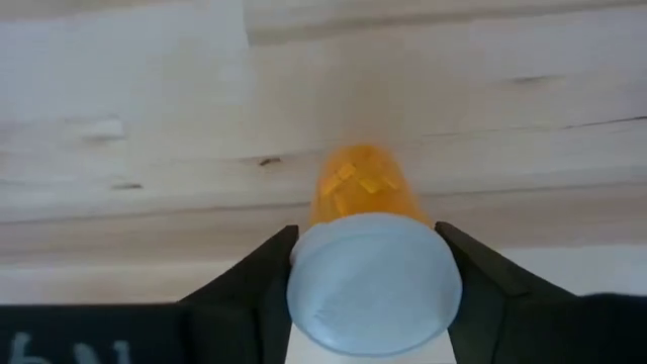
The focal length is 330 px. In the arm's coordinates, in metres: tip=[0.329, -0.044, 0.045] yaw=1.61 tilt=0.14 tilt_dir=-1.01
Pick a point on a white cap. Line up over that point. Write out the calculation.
White cap: pixel (376, 287)
Where the gripper would land: (360, 240)
Gap right in the picture ≈ 0.004 m
Gap up in the picture ≈ 0.006 m, after correcting for the viewing angle (in raw pixels, the point is below the landing spot)
Picture right, in the arm's axes = (cos(yaw), sin(yaw)) = (cos(1.61), sin(1.61)) = (-0.039, 0.999)
Picture up, in the arm's axes = (-sin(yaw), cos(yaw)) = (-0.999, -0.039)
Move = gap right * picture right + gap up * picture up = 0.004 * (-0.039, 0.999) + 0.006 * (-0.999, -0.039) = (-0.006, 0.004) m
New position = tip + move = (0.329, -0.044) + (-0.006, 0.004) = (0.323, -0.040) m
Distance to move = sqrt((-0.006)^2 + 0.004^2) = 0.007 m
Lined up to begin with (within 0.02 m)? 0.007 < 0.02, so yes
